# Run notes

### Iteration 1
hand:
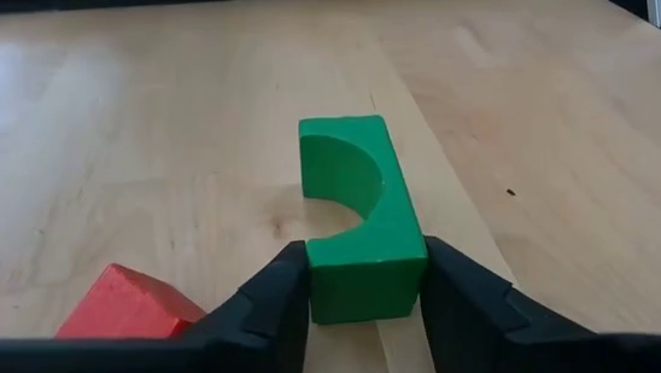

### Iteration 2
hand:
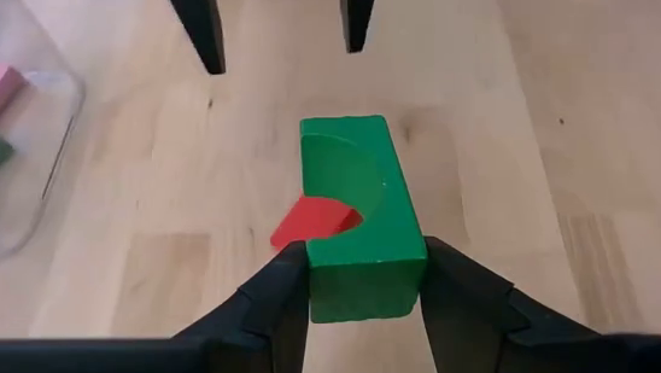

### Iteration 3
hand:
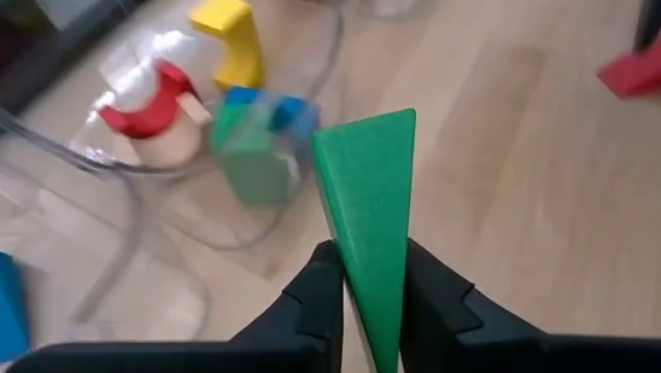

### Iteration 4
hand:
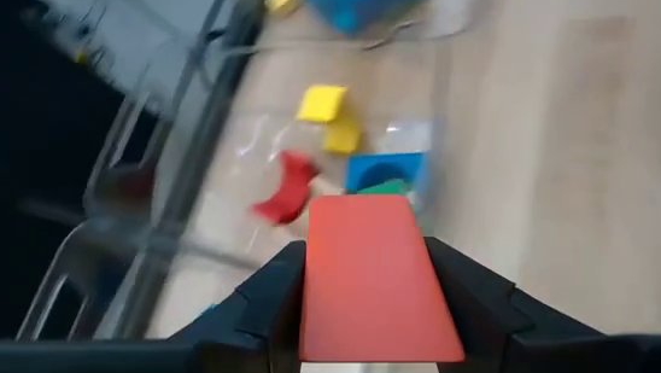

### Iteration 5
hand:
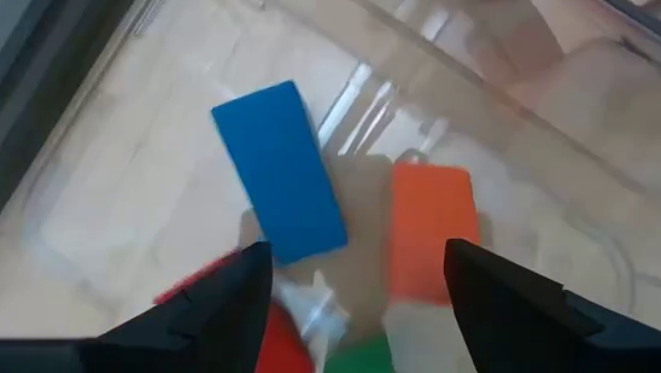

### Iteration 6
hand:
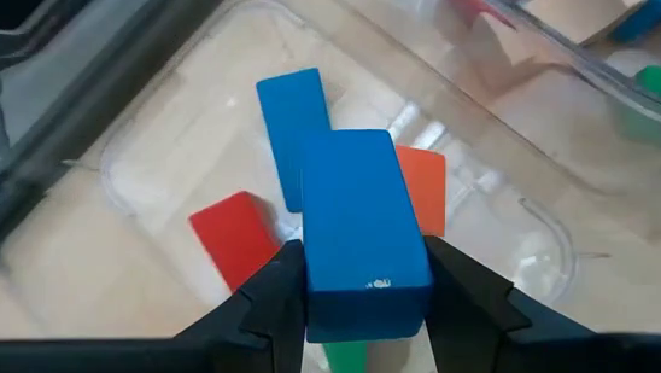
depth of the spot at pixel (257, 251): 17.6 centimetres
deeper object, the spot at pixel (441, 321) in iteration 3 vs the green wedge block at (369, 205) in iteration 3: the green wedge block at (369, 205) in iteration 3
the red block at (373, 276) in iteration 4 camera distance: 8.9 centimetres
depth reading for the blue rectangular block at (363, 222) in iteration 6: 9.7 centimetres
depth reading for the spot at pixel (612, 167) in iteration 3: 25.4 centimetres
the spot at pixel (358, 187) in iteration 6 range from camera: 10.7 centimetres
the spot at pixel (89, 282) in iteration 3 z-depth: 23.3 centimetres
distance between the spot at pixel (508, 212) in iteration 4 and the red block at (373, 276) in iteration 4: 22.9 centimetres
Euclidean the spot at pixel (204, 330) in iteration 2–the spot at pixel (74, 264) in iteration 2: 20.4 centimetres
